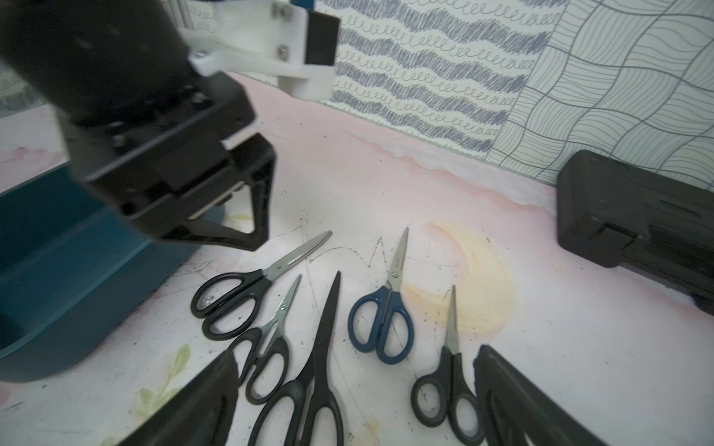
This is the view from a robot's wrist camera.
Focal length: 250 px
how much distance between gripper fingers and the dark teal storage box at pixel (80, 268) -> 34 centimeters
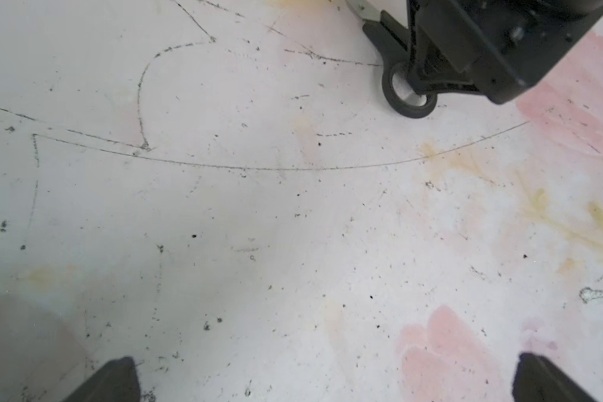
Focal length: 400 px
how much distance between gripper fingers and the scissors at pixel (383, 27) -> 20 centimeters
